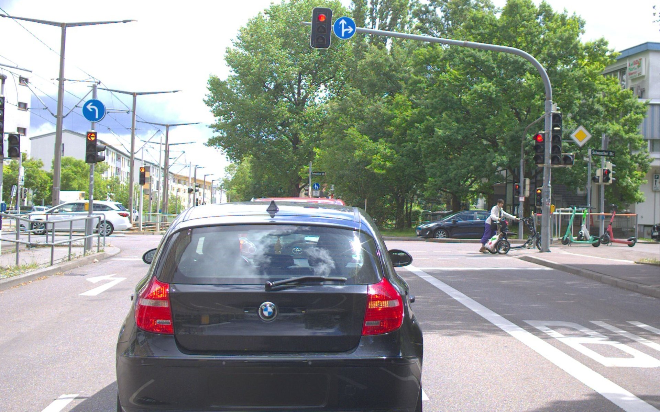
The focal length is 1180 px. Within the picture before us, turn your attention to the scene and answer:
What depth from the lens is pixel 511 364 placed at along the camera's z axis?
10518 millimetres

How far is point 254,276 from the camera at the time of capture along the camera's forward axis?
293 inches

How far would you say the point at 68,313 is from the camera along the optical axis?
14345mm

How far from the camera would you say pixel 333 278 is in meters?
6.53

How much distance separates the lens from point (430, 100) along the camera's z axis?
220 ft

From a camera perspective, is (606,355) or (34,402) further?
(606,355)

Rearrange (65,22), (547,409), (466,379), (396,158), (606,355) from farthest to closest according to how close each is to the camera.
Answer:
(396,158) > (65,22) > (606,355) > (466,379) > (547,409)

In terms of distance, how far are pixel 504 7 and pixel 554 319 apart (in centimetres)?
6149

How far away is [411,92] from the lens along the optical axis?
72.0 metres

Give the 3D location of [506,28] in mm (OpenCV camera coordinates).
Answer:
(9098, -8779, 59967)

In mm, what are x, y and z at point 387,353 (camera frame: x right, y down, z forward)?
(313, 785, 6127)

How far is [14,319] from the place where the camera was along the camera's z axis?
13702 mm

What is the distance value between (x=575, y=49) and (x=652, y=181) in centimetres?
794

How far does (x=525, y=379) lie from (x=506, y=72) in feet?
165

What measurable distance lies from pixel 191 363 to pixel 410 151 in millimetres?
60539

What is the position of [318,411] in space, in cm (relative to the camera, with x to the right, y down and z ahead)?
(-5, 106, 600)

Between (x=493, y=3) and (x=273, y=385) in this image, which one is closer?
(x=273, y=385)

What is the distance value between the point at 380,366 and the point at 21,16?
167ft

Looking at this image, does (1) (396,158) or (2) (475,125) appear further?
(1) (396,158)

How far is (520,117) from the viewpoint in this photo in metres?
58.0

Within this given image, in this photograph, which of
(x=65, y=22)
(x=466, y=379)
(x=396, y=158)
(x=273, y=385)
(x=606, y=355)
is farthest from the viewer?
(x=396, y=158)

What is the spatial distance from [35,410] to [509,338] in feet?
19.6

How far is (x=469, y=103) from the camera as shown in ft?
197
